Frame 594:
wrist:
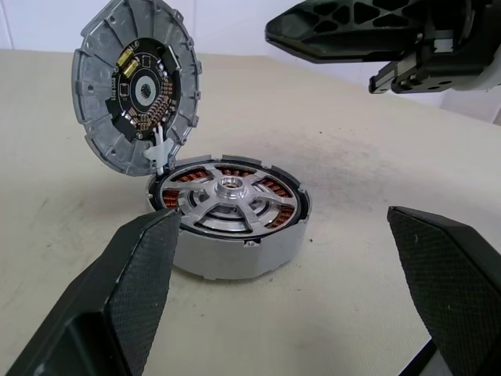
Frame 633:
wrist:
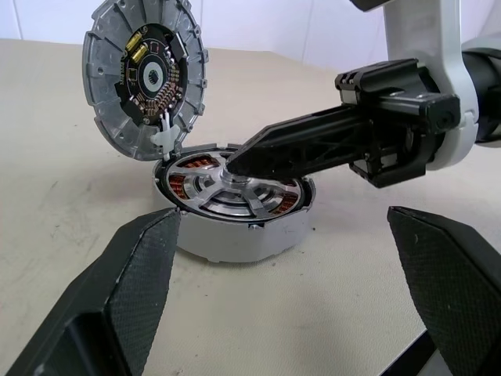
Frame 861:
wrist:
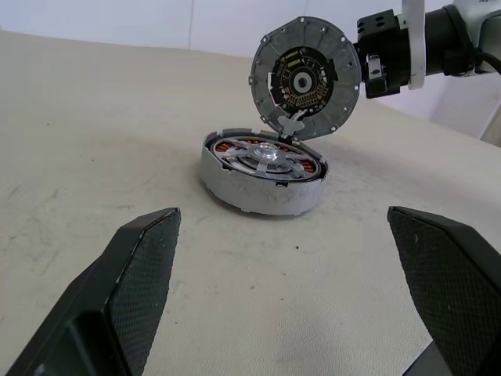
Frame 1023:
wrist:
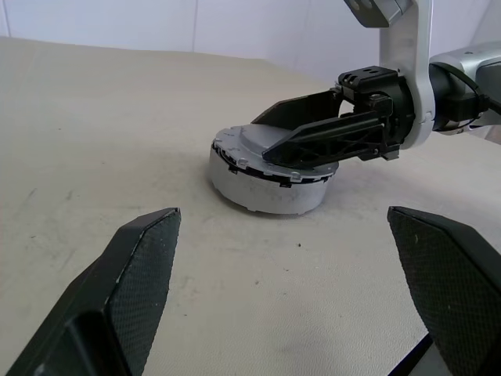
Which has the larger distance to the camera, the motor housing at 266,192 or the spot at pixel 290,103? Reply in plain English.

The more distant is the spot at pixel 290,103.

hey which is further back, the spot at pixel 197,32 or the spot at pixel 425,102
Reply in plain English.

Farther: the spot at pixel 197,32

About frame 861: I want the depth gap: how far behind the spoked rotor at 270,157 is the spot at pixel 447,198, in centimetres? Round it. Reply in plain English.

The spot at pixel 447,198 is farther by 8 cm.

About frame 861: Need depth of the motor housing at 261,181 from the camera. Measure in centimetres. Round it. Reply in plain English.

It's 20 cm away.

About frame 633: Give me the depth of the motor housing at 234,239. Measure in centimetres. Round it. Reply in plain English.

I'd say 15 cm.

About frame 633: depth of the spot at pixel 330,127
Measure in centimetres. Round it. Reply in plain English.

15 cm, roughly.

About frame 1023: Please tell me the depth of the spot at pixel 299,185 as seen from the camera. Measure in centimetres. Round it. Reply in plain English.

The camera is 21 cm from the spot at pixel 299,185.

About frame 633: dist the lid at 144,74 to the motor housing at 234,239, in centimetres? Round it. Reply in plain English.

Looks like 10 cm.

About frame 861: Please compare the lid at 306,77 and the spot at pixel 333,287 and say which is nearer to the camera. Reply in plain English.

Closer: the spot at pixel 333,287

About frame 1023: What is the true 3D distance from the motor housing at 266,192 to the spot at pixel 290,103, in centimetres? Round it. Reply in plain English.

Straight line: 8 cm.

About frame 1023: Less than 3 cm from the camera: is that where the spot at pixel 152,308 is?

no

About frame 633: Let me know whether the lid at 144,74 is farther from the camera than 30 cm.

no

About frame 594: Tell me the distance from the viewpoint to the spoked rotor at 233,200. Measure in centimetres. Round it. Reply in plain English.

About 18 cm from the camera.

